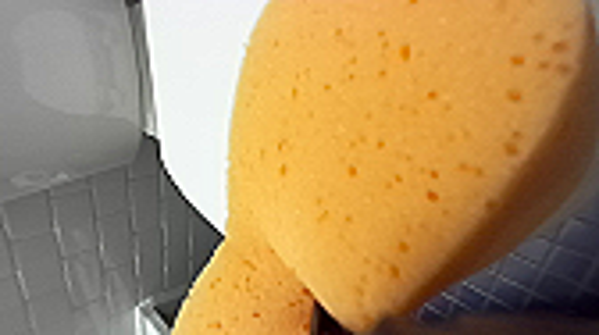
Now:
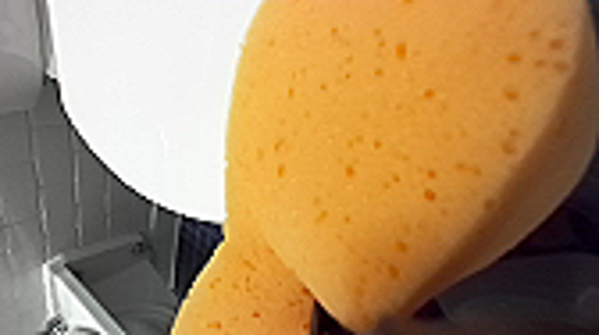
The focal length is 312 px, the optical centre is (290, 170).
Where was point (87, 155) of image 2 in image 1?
[173, 201]
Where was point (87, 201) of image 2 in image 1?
[172, 245]
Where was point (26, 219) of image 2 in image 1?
[123, 264]
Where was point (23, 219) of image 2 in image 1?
[118, 265]
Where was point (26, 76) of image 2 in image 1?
[128, 136]
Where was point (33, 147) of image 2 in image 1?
[129, 198]
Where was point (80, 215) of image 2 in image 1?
[166, 259]
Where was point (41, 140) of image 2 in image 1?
[135, 191]
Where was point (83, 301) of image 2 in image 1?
out of view
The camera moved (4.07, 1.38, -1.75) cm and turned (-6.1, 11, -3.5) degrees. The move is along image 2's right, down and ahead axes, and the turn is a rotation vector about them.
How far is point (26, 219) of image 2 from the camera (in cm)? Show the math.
In image 1: (123, 264)
Lens distortion: small
With the camera's turn undone = (123, 264) rotated by (6.1, -11, 3.5) degrees = (37, 226)
Disparity in x = 37 - 26 = 11 px
Pixels from centre = 37 - 290 = -253 px
Depth = (focal length · move right - pixels from centre · move ahead) / disparity = (312 · 4.07 - (-253) · (-1.75)) / 11 = (1269.84 - 442.75) / 11 = 827.09 / 11 = 75.2 cm
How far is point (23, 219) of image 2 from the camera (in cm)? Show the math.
In image 1: (118, 265)
Lens distortion: small
With the camera's turn undone = (118, 265) rotated by (6.1, -11, 3.5) degrees = (30, 227)
Disparity in y = 227 - 219 = 8 px, too small to triangulate
Depth by eye ≈ 76.1 cm
